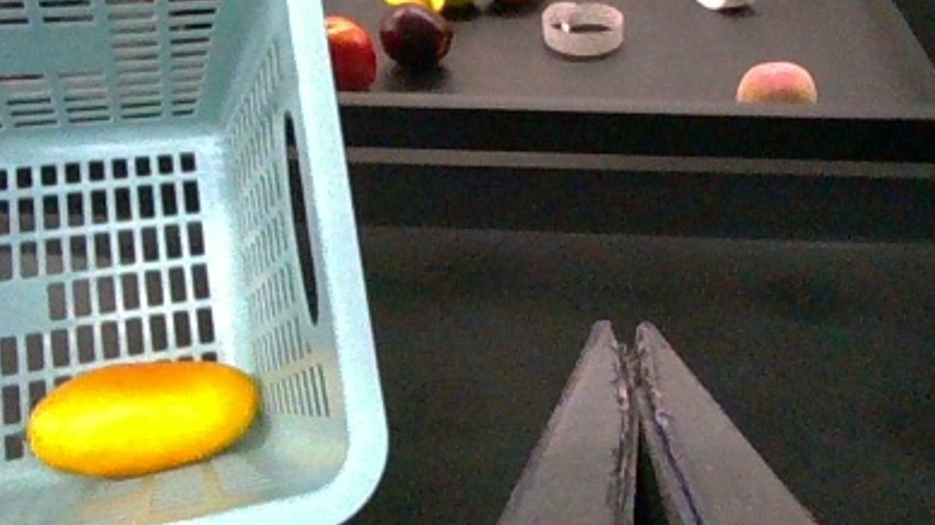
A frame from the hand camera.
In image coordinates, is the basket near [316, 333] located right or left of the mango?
Right.
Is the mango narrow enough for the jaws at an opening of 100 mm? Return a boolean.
True
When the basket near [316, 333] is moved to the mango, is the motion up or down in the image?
Down.
